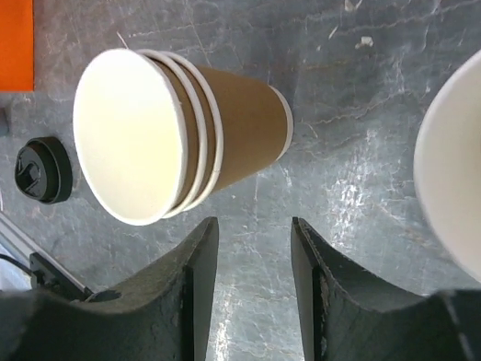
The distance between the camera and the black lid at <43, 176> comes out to 446 mm.
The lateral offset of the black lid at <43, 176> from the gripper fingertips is 266 mm to the left.
